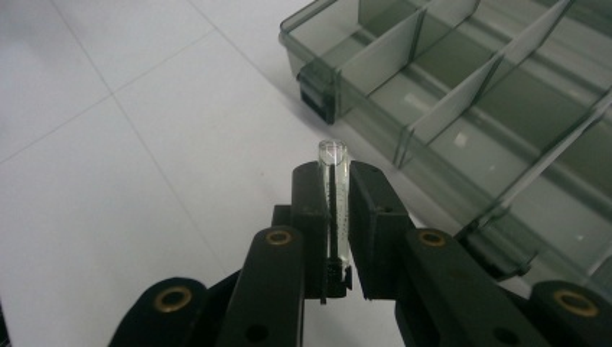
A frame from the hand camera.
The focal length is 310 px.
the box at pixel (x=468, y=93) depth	16.1 cm.
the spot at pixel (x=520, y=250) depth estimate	12.0 cm.
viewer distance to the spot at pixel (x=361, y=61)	16.5 cm.
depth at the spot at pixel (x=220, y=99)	21.4 cm.
